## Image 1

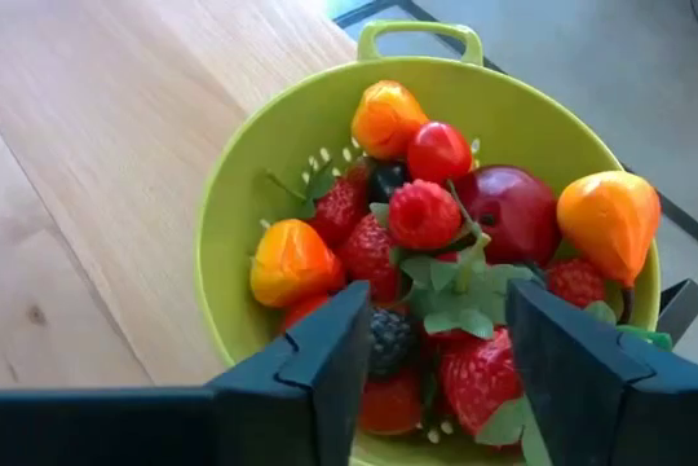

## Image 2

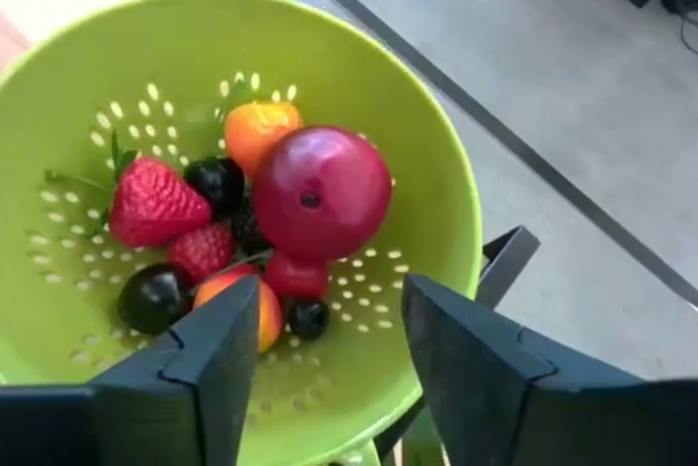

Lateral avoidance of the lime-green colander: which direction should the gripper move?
right

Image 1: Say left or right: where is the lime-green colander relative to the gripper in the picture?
right

